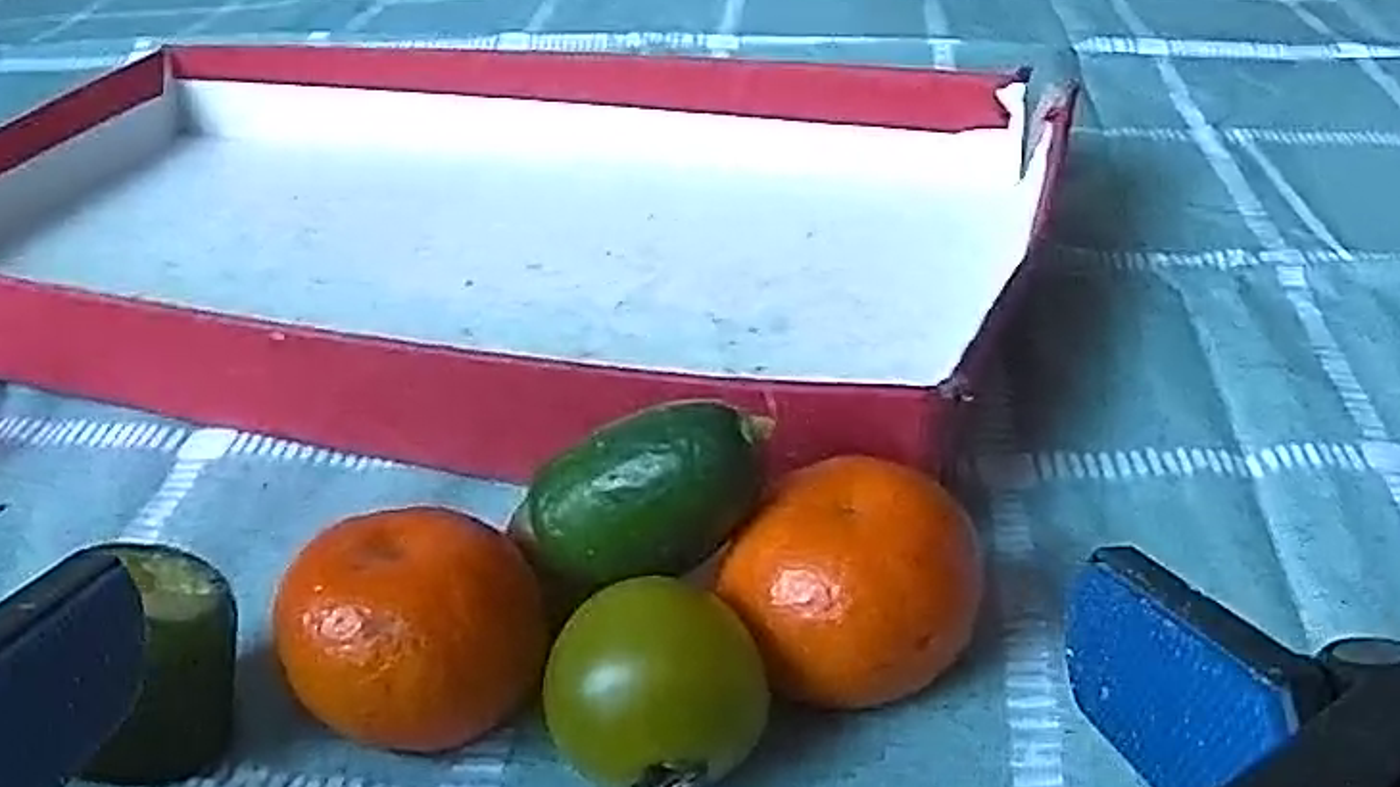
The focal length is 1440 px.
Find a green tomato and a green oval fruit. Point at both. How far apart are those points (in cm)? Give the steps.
Green tomato: pixel (659, 697), depth ≈ 21.0 cm
Green oval fruit: pixel (648, 498), depth ≈ 23.3 cm
Gap across the image ≈ 2.7 cm
Depth gap = 23.3 − 21.0 = 2.3 cm
Straight-line distance = √(gap across the image² + depth gap²) = √(2.7² + 2.3²) = 3.5 cm
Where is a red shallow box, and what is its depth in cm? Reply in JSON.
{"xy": [456, 263], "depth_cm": 40.9}
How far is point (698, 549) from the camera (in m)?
0.23
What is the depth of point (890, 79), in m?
0.44
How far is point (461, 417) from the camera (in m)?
0.30
